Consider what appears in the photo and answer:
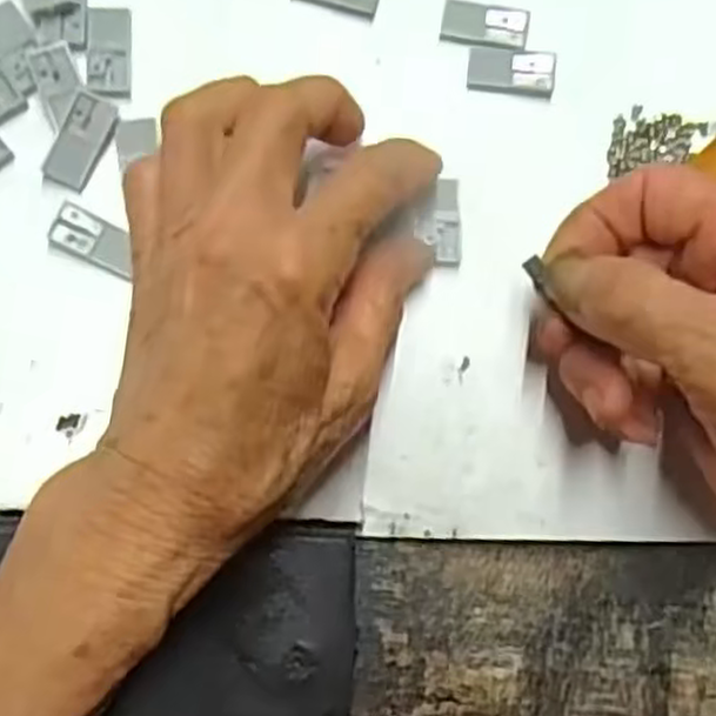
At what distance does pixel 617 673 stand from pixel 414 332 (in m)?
0.119

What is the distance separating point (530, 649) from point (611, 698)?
2.9cm

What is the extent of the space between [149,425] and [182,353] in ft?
0.061

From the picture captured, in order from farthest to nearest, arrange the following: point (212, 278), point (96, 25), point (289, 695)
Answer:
point (96, 25)
point (289, 695)
point (212, 278)

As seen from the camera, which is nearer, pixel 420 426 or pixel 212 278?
pixel 212 278

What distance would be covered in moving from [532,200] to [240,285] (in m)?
0.114

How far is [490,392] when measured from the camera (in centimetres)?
26.5

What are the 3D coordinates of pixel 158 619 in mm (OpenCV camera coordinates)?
(-46, 60, 205)

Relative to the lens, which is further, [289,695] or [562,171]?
[562,171]

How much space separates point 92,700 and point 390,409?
0.113m

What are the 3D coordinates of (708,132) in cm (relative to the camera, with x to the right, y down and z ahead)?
(11.4, -7.4, 28.5)

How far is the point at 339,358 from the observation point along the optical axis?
0.738ft

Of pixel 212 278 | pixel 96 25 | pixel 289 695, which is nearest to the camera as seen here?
pixel 212 278

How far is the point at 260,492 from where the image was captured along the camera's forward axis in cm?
20.8

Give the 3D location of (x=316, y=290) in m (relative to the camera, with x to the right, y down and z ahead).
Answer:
(-0.010, -0.016, 0.204)

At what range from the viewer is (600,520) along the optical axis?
0.856ft

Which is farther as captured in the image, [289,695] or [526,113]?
[526,113]

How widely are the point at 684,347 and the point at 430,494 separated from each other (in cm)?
9.0

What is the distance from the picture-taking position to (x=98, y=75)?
26.8cm

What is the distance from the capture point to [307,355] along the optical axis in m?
0.207

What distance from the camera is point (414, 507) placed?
0.855 feet

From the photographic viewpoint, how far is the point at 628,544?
268mm

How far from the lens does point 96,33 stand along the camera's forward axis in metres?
0.270
